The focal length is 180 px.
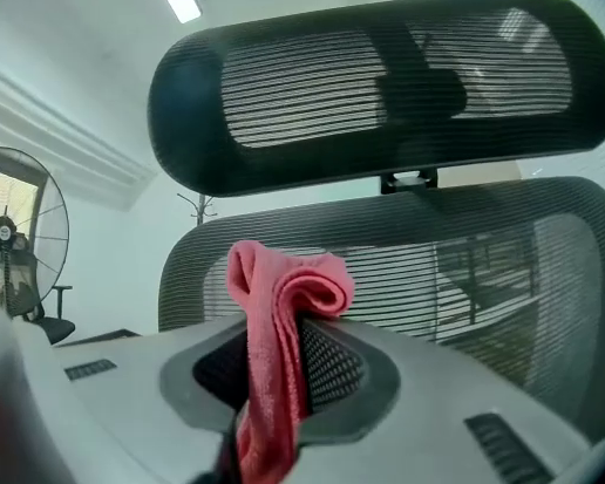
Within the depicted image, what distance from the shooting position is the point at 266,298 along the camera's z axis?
0.284ft

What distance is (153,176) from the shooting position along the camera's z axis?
1.61 metres

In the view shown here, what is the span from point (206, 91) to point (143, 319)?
2373 mm

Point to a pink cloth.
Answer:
[281, 365]

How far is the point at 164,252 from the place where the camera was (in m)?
1.47

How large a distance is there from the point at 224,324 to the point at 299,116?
0.424ft

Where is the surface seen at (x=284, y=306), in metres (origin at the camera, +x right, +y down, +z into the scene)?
(-0.009, 0.033, 0.089)

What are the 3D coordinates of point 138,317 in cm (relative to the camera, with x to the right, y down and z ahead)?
(-180.5, 90.0, 144.7)

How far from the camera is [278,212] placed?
0.17 m

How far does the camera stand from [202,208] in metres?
1.30

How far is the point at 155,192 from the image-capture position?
156.7 centimetres

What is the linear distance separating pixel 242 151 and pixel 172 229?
186.3cm

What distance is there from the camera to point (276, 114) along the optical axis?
9.5 centimetres

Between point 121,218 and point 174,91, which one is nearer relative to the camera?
point 174,91

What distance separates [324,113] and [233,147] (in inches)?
2.49

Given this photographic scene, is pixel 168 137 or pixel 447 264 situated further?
pixel 447 264

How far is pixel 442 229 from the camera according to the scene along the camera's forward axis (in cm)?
12.0
